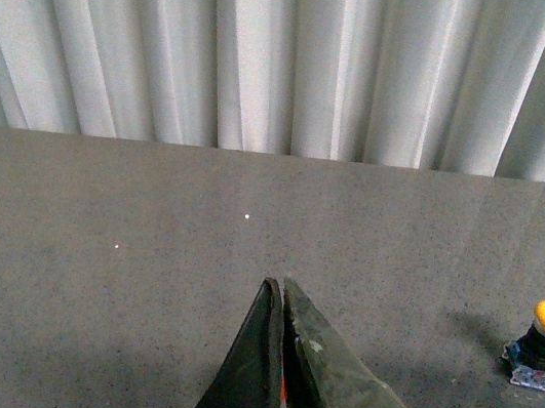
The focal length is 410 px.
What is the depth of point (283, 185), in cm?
63.7
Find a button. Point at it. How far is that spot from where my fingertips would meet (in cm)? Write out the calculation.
Where the fingertips would meet: pixel (276, 291), depth ≈ 10.2 cm
Button: pixel (544, 344), depth ≈ 31.5 cm
Ahead = object depth − fingertip depth = 31.5 − 10.2 = 21.3 cm
Right of the fingertips ≈ 22.7 cm
Down from the fingertips ≈ 8.7 cm
Distance = √(ahead² + right² + down²) = √(21.3² + 22.7² + 8.7²) = 32.3 cm
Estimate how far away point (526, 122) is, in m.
0.614
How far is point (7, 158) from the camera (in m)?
0.711
